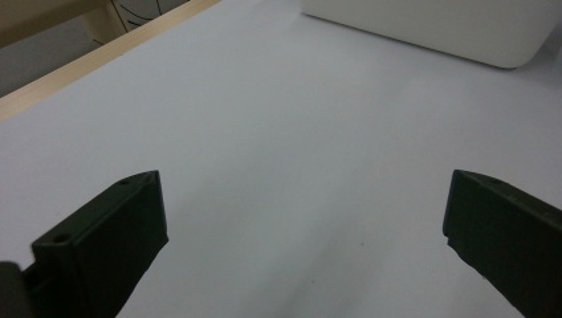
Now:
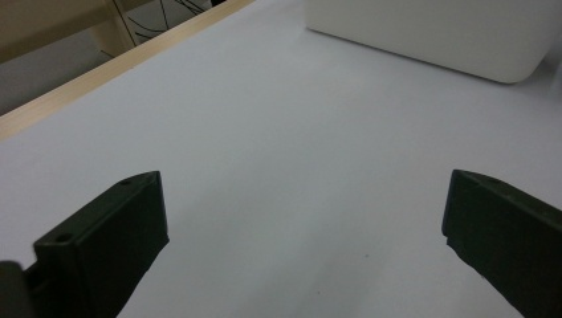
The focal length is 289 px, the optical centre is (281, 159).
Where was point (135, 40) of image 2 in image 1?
[127, 27]
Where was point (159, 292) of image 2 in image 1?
[151, 284]
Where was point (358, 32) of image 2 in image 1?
[356, 17]
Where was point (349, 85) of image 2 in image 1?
[346, 71]
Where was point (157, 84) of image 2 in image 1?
[148, 71]
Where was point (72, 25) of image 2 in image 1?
[61, 12]
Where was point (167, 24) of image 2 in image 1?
[160, 10]
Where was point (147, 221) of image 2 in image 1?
on the gripper
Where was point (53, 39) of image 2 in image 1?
[42, 26]
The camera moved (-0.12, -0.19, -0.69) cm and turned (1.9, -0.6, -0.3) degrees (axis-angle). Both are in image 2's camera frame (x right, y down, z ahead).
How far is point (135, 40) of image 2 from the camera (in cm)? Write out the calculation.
Match in image 1: (127, 27)
Lens distortion: small
Without the rotation = (127, 27) rotated by (-1.9, 0.6, 0.3) degrees = (134, 38)
Disparity in y = 38 - 40 = -2 px, too small to triangulate
Depth ≈ 159.4 cm
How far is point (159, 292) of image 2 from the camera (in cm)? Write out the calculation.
Match in image 1: (151, 284)
Lens distortion: small
Without the rotation = (151, 284) rotated by (-1.9, 0.6, 0.3) degrees = (152, 294)
Disparity in x = 152 - 159 = -7 px, too small to triangulate
Depth ≈ 18.2 cm
